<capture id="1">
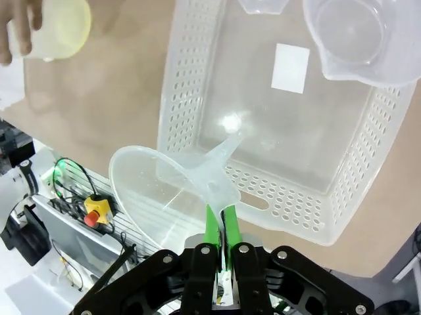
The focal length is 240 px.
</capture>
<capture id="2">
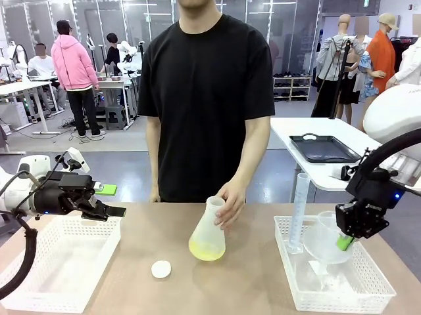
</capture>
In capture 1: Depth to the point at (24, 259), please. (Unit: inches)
81.5
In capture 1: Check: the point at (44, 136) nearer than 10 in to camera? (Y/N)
N
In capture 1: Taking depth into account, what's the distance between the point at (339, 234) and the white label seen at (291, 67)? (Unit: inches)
7.2
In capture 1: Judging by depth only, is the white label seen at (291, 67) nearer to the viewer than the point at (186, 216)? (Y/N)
N
